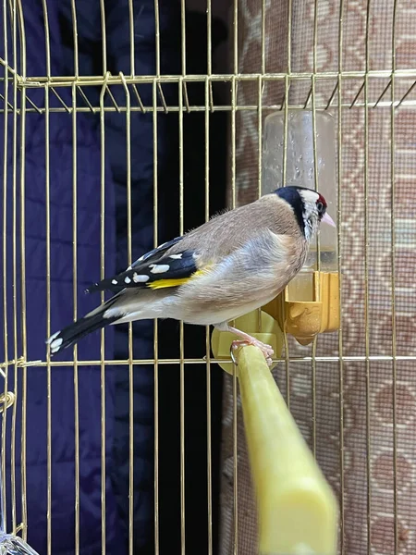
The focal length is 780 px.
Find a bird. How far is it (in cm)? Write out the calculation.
Position in the image: (213, 268)
Endpoints: (49, 346), (329, 215)
Size in the image = sqrt((329 - 49)^2 + (346 - 215)^2) = 309 px
Real size ≈ 12.6 cm
Distance from the camera = focal length * real size / size in the image = 780 * 12.6 / 309 = 31.8 cm
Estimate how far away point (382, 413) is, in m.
0.405
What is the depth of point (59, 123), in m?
0.447
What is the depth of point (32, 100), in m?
0.429
